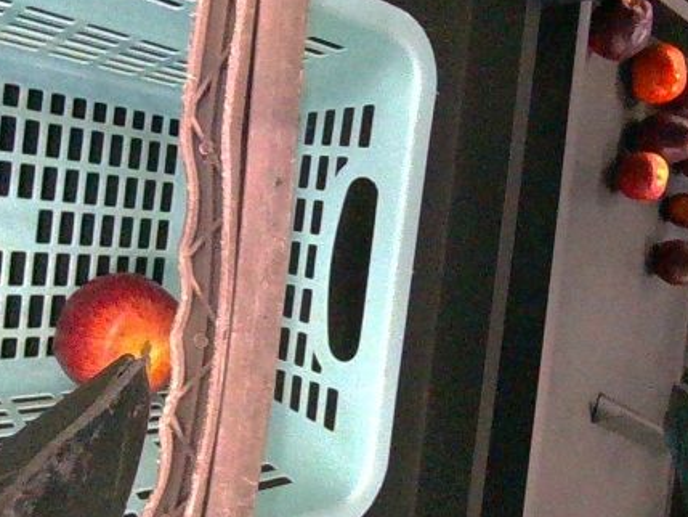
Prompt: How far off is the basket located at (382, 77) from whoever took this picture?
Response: approximately 35 cm

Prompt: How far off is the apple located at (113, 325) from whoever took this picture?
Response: approximately 37 cm

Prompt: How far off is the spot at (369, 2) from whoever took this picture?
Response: approximately 30 cm

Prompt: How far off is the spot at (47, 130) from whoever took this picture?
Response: approximately 39 cm

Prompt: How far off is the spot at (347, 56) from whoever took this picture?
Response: approximately 34 cm

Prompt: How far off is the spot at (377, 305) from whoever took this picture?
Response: approximately 36 cm

